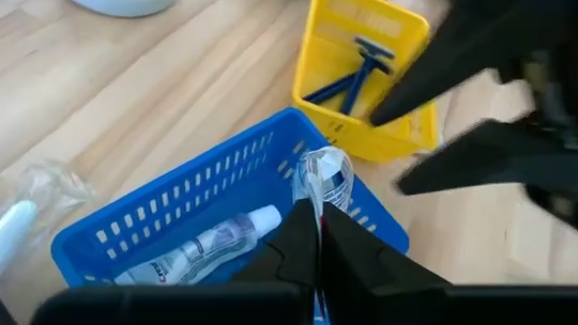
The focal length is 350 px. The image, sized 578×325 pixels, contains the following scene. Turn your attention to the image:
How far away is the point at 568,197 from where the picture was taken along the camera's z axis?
16.1 cm

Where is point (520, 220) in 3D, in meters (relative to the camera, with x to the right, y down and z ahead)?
(0.217, 0.055, 0.325)

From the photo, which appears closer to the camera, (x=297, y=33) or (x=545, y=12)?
(x=545, y=12)

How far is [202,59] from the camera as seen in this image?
291 millimetres

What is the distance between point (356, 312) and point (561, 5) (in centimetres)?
13.4

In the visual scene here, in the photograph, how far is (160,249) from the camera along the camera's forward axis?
20.9 centimetres

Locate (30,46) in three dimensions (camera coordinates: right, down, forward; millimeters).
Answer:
(-187, -84, 245)

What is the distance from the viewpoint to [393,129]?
0.996 feet

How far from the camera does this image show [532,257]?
30.9cm

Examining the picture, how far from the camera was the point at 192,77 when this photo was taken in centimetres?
27.9

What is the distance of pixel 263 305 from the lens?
1.36 inches

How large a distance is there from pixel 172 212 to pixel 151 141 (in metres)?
0.066

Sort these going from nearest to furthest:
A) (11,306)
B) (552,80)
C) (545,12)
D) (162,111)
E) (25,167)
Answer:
(545,12) < (552,80) < (11,306) < (25,167) < (162,111)

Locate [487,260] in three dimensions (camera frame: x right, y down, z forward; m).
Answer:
(0.166, 0.082, 0.291)

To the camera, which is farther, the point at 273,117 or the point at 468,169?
the point at 273,117

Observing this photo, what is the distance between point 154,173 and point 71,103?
0.078 m

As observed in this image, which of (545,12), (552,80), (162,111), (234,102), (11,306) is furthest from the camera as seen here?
(234,102)

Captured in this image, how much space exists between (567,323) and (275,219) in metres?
0.192

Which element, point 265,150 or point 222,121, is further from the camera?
point 222,121

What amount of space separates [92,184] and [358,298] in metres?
0.207

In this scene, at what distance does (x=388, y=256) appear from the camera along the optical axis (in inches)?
2.73

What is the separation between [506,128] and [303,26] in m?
0.236

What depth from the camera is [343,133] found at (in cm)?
25.8
